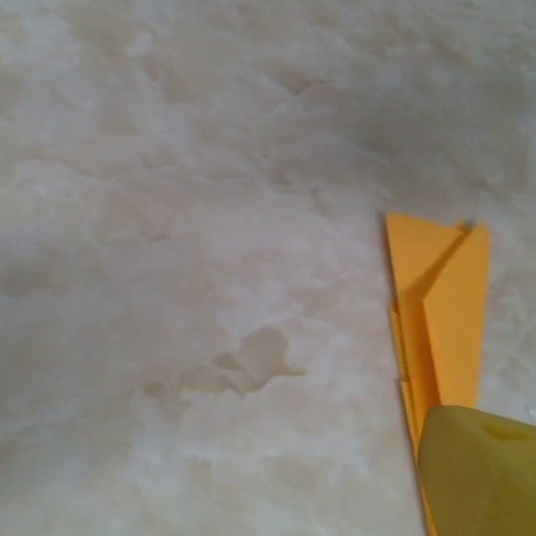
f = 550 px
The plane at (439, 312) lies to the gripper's right.
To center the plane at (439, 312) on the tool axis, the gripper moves 0.122 meters right and 0.093 meters down.
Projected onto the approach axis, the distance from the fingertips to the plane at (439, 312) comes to 0.172 meters.
